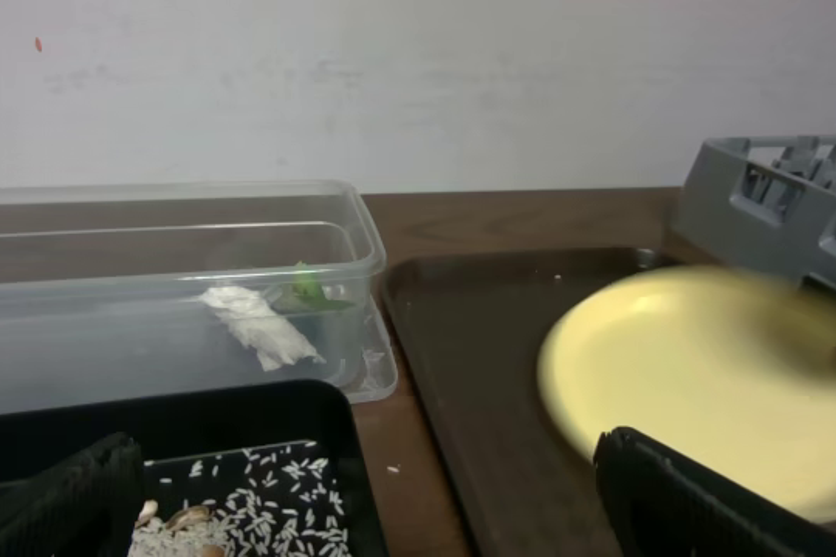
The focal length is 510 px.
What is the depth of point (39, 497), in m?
0.069
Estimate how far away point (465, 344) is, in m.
0.378
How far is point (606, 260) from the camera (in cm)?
48.7
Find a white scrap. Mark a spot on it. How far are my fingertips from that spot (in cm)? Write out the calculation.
Where the fingertips would meet: at (362, 457), depth ≈ 9.5 cm
White scrap: at (262, 330), depth ≈ 29.3 cm
Forward = object depth - fingertip depth = 29.3 - 9.5 = 19.8 cm
Right of the fingertips ≈ -6.0 cm
Down from the fingertips ≈ -0.4 cm
Straight-line distance = sqrt(forward^2 + right^2 + down^2) = sqrt(19.8^2 + (-6.0)^2 + (-0.4)^2) = 20.7 cm
